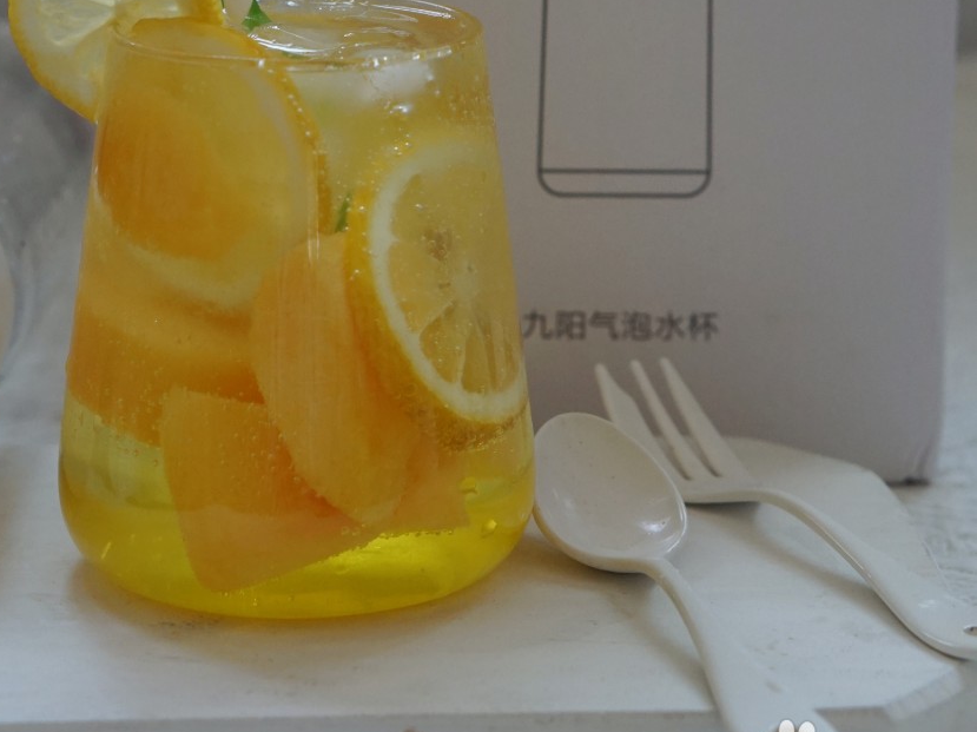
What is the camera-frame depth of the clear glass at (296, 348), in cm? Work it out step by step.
Edges: (296, 0), (296, 621)
True size parallel to the image plane: about 12.2 cm
Size in the image = 621 - 0 = 621 px
Focal length: about 3920 px
Distance from the camera = focal length * true size / size in the image = 3920 * 12.2 / 621 = 77.0 cm
